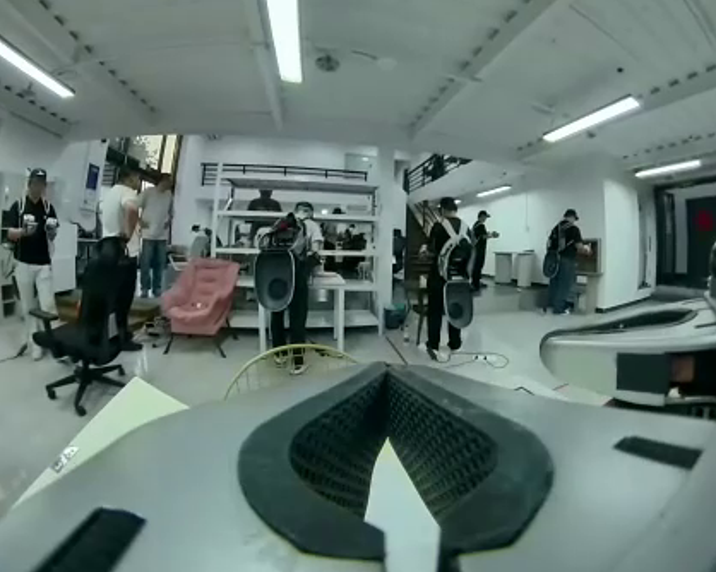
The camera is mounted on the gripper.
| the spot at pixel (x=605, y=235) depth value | 3.08 meters |
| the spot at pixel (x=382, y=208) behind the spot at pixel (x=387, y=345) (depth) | 0.43 meters |
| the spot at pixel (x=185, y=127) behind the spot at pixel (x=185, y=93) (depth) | 0.53 meters |
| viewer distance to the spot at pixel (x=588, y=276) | 3.44 meters |
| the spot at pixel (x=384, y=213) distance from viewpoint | 3.23 meters |
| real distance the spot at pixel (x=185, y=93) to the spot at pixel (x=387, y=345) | 3.76 meters |
